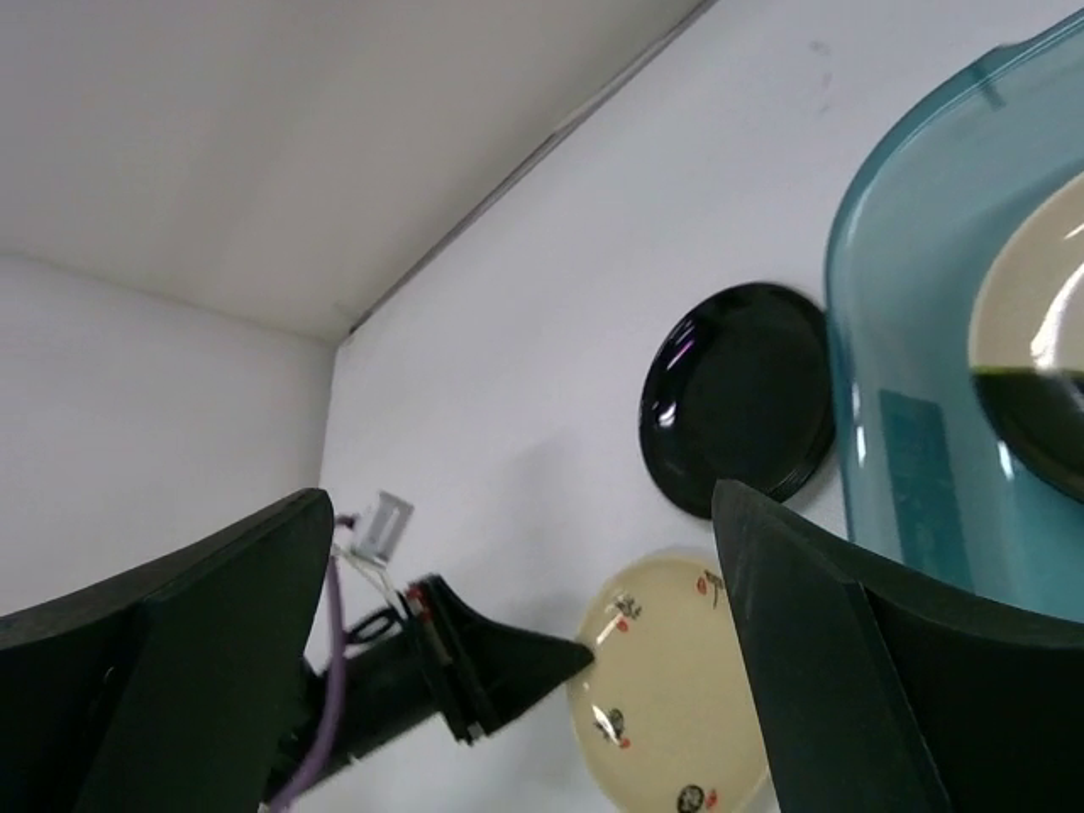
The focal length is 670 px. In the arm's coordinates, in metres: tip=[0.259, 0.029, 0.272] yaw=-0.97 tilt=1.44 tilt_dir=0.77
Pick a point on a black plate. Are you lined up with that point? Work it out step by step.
Black plate: pixel (735, 402)
Where the gripper would land if lowered vertically: (984, 617)
Gap right in the image ≈ -0.100 m
Gap up in the image ≈ 0.144 m
Image right, in the arm's axes = (cos(yaw), sin(yaw)) = (cos(-0.97), sin(-0.97)) = (0.565, -0.825)
Image up, in the arm's axes = (-sin(yaw), cos(yaw)) = (0.825, 0.565)
Move = gap right * image right + gap up * image up = -0.100 * (0.565, -0.825) + 0.144 * (0.825, 0.565) = (0.062, 0.164) m
Goal = tip + move = (0.259, 0.029) + (0.062, 0.164) = (0.321, 0.193) m
Length of the move = sqrt(0.062^2 + 0.164^2) = 0.175 m
Lined up (within 0.02 m)? 0.175 >= 0.02, so no
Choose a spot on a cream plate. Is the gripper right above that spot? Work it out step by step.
Cream plate: pixel (664, 715)
Where the gripper would land if lowered vertically: (984, 617)
Gap right in the image ≈ -0.189 m
Gap up in the image ≈ -0.030 m
Image right, in the arm's axes = (cos(yaw), sin(yaw)) = (cos(-0.97), sin(-0.97)) = (0.565, -0.825)
Image up, in the arm's axes = (-sin(yaw), cos(yaw)) = (0.825, 0.565)
Move = gap right * image right + gap up * image up = -0.189 * (0.565, -0.825) + (-0.030) * (0.825, 0.565) = (-0.132, 0.139) m
Goal = tip + move = (0.259, 0.029) + (-0.132, 0.139) = (0.127, 0.168) m
Length of the move = sqrt((-0.132)^2 + 0.139^2) = 0.192 m
Lined up (within 0.02 m)? 0.192 >= 0.02, so no
